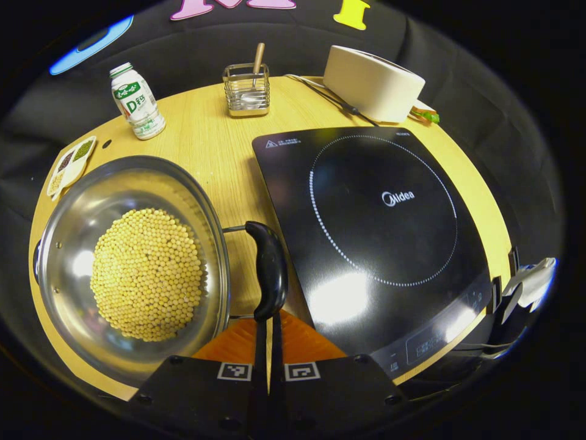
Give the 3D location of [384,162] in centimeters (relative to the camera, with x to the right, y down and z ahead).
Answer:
(10.9, -7.5, 20.3)

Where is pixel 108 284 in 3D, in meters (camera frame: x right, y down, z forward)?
(-0.221, 0.090, 0.145)

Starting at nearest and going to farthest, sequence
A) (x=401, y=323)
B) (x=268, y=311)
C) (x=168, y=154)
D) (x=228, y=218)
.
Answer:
1. (x=268, y=311)
2. (x=401, y=323)
3. (x=228, y=218)
4. (x=168, y=154)

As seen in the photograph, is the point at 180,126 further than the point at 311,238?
Yes

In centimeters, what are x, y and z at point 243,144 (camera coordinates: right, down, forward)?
(-7.3, -13.2, 27.2)

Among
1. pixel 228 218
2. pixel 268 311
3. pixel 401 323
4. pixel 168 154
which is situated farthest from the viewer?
pixel 168 154

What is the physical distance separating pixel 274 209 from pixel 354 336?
142 mm

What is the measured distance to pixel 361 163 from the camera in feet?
0.65

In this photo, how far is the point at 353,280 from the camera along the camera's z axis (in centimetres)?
14.8

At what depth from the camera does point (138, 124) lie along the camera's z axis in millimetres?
225

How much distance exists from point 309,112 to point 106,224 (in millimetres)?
402

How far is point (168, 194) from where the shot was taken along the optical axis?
179 mm

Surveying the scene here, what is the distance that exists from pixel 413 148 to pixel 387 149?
54mm

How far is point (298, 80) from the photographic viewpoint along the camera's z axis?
1.328ft

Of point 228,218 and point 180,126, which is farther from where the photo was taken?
point 180,126

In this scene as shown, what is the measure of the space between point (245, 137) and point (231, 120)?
2.75 inches

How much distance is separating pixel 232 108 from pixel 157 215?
9.52 inches

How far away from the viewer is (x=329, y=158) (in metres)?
0.20

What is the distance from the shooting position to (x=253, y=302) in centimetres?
17.4

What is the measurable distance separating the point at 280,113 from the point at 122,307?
421 millimetres

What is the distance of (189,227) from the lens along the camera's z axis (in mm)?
187

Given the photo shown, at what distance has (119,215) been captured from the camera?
6.99 inches

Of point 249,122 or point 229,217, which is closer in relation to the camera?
point 229,217
